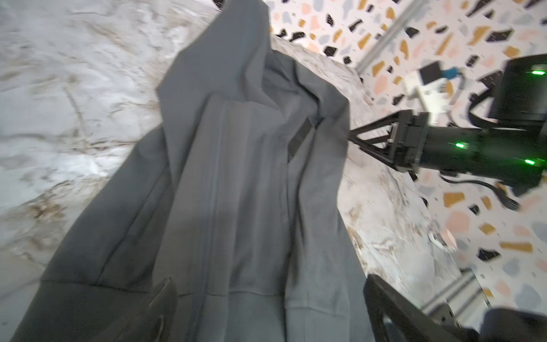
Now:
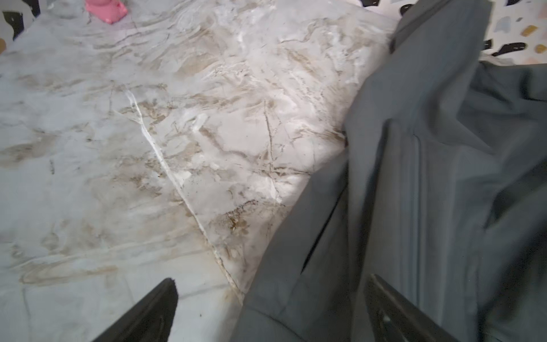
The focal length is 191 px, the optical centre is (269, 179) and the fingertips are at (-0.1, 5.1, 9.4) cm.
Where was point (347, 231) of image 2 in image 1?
[171, 182]
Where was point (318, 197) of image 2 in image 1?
[144, 161]
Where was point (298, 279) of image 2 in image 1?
[123, 239]
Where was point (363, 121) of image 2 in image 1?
[180, 88]
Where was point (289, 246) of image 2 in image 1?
[110, 210]
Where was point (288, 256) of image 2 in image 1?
[108, 219]
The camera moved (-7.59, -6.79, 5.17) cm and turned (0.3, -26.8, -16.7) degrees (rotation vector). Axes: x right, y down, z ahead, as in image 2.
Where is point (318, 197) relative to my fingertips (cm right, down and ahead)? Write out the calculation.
In image 1: (144, 161)
Lens distortion: small
Without the rotation = (144, 161) rotated by (-0.3, 26.8, 16.7) degrees = (255, 147)
Shift in x = 255 - 318 = -63 px
Pixels from centre = 255 - 269 = -14 px
Depth = (focal length * move right - pixels from centre * move ahead) / shift = (191 * (-7.59) - (-14) * 5.17) / (-63) = (-1449.69 - (-72.38)) / (-63) = -1377.31 / (-63) = 21.9 cm
Right of the camera: about 5.6 cm
Down from the camera: about 1.8 cm
Offset = (right, down, depth) - fingertips = (5.6, 1.8, 21.9) - (-0.1, 5.1, 9.4) = (5.7, -3.3, 12.5) cm
Between the fingers? no
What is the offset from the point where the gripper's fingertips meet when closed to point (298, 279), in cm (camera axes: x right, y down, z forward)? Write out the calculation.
In image 1: (123, 239)
Lens distortion: small
Without the rotation = (123, 239) rotated by (-0.3, 26.8, 16.7) degrees = (224, 204)
Shift in y = 204 - 279 = -75 px
Pixels from centre = 204 - 179 = 25 px
Depth = (focal length * move down - pixels from centre * move ahead) / shift = (191 * (-6.79) - 25 * 5.17) / (-75) = (-1296.89 - 129.25) / (-75) = -1426.14 / (-75) = 19.0 cm
Right of the camera: about 2.9 cm
Down from the camera: about 9.2 cm
Offset = (right, down, depth) - fingertips = (2.9, 9.2, 19.0) - (-0.1, 5.1, 9.4) = (3.0, 4.1, 9.6) cm
Between the fingers? no
